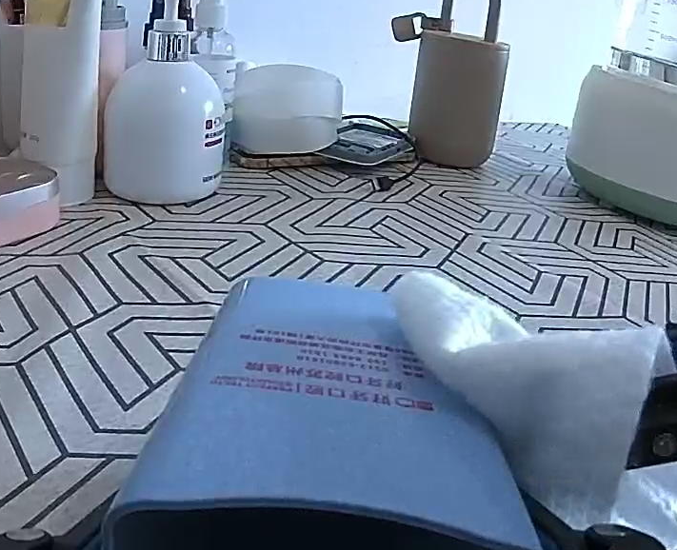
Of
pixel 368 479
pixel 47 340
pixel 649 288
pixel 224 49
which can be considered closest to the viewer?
pixel 368 479

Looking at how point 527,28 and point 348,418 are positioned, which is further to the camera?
point 527,28

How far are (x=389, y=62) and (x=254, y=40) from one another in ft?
0.516

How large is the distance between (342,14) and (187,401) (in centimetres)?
59.7

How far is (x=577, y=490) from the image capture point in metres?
0.128

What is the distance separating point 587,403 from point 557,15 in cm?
81.2

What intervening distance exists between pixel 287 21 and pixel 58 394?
1.560ft

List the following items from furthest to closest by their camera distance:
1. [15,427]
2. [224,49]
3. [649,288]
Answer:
[224,49] > [649,288] > [15,427]

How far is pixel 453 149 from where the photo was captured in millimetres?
578

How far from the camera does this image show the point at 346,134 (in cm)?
55.9

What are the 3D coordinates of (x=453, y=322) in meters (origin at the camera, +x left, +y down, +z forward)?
(-0.024, 0.009, 0.144)

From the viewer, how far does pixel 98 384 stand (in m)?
0.245

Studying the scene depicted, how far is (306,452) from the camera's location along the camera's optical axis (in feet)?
0.357

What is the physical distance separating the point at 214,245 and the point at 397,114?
16.02 inches

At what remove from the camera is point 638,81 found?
0.501 meters

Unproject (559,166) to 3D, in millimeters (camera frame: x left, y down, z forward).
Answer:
(-207, -104, 643)

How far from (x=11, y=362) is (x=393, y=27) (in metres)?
0.442

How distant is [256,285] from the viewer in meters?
0.174

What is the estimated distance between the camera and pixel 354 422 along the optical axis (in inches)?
4.69

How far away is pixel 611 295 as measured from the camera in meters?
0.382

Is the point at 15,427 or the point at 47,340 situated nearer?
the point at 15,427

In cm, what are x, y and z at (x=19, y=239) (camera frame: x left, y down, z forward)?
(16.7, -2.1, 34.9)

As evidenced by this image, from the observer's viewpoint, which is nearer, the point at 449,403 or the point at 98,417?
the point at 449,403
